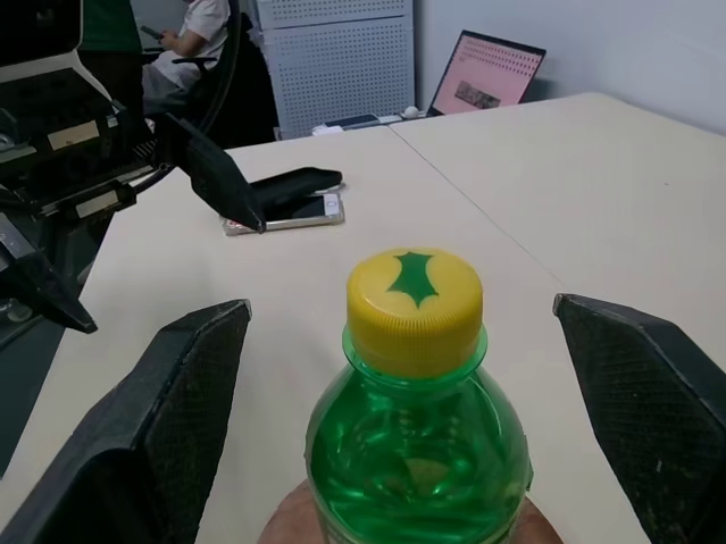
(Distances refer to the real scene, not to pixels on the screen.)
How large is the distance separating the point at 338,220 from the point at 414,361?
15.33 inches

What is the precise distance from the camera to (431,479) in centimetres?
9.3

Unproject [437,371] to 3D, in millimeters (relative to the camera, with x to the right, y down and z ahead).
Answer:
(13, 18, 81)

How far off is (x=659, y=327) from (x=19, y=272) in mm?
183

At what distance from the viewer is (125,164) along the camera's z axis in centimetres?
19.6

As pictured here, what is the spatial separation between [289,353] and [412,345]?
0.792ft

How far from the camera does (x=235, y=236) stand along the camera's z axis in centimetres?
45.1

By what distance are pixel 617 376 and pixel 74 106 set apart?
200 millimetres

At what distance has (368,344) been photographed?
0.264ft

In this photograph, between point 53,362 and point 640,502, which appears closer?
point 640,502

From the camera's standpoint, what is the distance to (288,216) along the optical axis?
18.39 inches

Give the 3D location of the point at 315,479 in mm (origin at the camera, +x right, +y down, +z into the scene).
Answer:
(-11, 49, 105)

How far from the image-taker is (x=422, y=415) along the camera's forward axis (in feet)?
0.297

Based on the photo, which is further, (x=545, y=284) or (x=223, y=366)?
(x=545, y=284)

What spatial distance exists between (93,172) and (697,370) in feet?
0.699

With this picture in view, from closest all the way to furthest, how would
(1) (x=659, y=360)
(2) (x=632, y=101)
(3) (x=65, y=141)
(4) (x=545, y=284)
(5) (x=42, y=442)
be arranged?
(1) (x=659, y=360) < (3) (x=65, y=141) < (5) (x=42, y=442) < (4) (x=545, y=284) < (2) (x=632, y=101)

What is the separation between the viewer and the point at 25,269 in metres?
0.151

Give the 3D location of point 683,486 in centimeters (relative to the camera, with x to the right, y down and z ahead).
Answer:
(4.6, 3.1, 6.4)

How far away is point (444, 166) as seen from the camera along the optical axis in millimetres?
561

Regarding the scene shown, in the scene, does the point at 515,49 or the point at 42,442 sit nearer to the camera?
the point at 42,442

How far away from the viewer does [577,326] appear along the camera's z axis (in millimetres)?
93

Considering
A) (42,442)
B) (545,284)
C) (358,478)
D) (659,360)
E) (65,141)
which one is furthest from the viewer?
(545,284)
